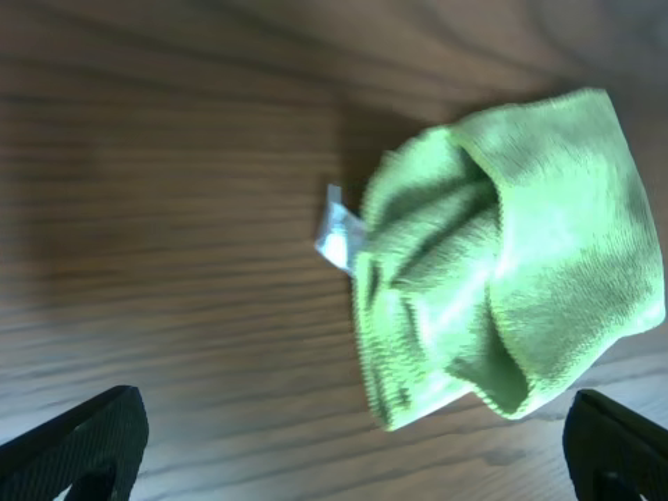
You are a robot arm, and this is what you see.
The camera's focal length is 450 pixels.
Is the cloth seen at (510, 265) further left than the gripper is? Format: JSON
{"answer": false}

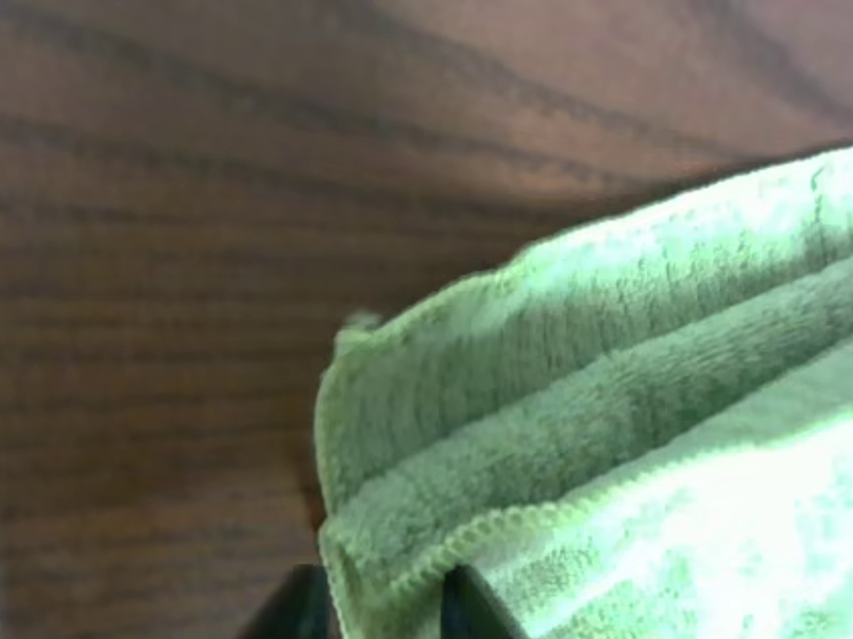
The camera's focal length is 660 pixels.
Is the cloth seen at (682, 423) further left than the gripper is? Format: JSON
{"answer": false}

